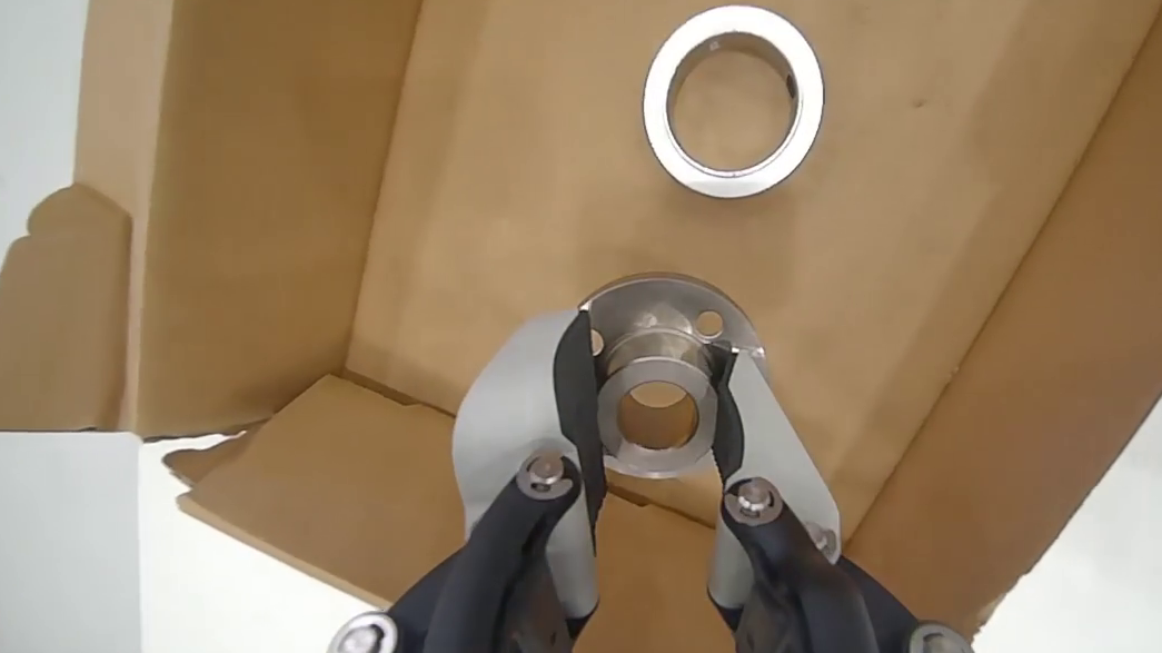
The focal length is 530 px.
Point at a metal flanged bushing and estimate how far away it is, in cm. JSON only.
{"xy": [725, 29], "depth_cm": 13.8}
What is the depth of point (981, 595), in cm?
13.2
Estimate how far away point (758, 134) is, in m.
0.156
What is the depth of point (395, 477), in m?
0.174
